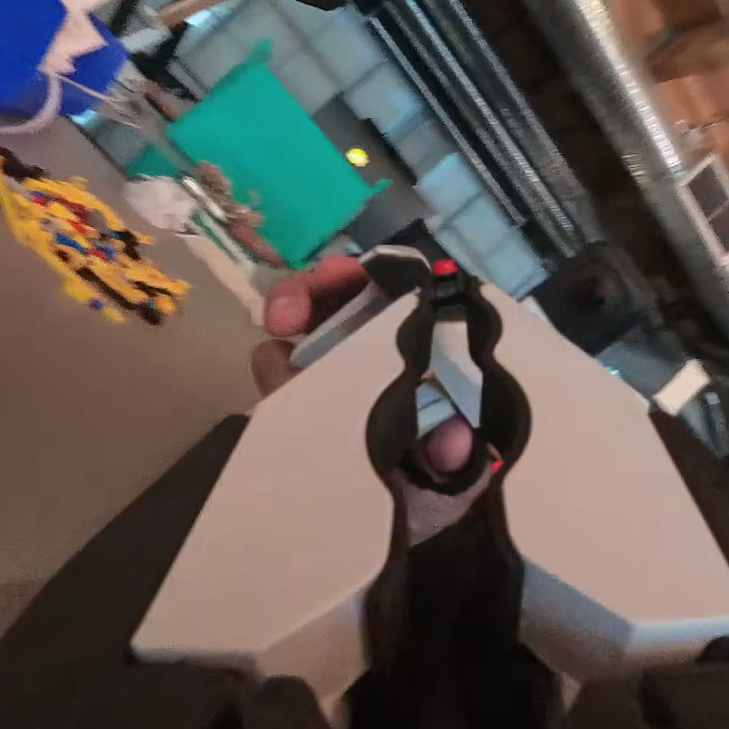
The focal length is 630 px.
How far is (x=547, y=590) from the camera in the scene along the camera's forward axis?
68 millimetres

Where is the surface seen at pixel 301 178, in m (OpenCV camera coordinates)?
(-0.124, -0.421, 1.451)

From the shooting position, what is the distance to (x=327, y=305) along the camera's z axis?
0.239 meters

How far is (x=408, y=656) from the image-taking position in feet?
1.041

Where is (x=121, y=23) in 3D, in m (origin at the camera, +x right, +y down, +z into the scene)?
(-1.079, -1.589, 3.108)

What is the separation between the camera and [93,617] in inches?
2.85

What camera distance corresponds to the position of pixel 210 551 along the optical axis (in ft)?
0.255

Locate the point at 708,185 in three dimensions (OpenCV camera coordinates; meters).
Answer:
(2.210, -1.142, 3.697)

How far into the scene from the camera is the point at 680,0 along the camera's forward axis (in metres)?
3.668

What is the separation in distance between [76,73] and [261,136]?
0.817 metres

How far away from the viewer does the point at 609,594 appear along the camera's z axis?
66 mm

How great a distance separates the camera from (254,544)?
0.078 meters

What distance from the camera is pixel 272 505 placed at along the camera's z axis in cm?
8.3

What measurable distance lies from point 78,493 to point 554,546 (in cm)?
21.9
